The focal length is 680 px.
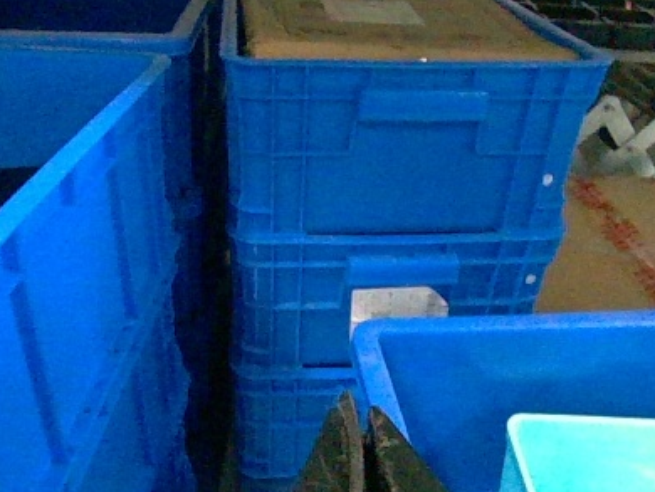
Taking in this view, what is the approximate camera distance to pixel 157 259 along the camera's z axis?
531mm

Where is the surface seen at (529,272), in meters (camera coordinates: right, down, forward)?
(0.194, 0.027, 0.666)

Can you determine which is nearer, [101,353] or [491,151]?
[101,353]

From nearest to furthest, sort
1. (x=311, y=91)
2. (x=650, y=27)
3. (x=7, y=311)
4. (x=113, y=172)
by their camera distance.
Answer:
1. (x=7, y=311)
2. (x=113, y=172)
3. (x=311, y=91)
4. (x=650, y=27)

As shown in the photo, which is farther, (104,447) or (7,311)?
(104,447)

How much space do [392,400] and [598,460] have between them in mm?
198

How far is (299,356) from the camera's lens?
68.4cm

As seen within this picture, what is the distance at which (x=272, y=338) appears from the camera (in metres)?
0.67

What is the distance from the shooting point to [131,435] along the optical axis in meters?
0.50

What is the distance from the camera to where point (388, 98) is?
0.55 m

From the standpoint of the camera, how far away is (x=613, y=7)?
1.33 meters

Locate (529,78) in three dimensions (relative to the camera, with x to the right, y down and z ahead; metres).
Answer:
(0.165, -0.137, 0.572)

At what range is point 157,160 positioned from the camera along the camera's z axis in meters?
0.52

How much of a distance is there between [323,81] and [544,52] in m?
0.20

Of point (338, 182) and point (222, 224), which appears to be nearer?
point (338, 182)

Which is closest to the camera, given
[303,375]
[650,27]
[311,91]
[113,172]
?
[113,172]

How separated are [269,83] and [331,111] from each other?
0.182ft

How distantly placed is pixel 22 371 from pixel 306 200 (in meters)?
0.33

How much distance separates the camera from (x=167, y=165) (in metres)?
0.56

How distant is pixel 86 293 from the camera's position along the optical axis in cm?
39.4

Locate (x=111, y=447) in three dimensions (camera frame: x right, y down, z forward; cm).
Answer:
(-14.6, 13.6, 44.4)

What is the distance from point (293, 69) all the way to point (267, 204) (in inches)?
4.66

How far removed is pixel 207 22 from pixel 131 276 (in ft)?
1.05
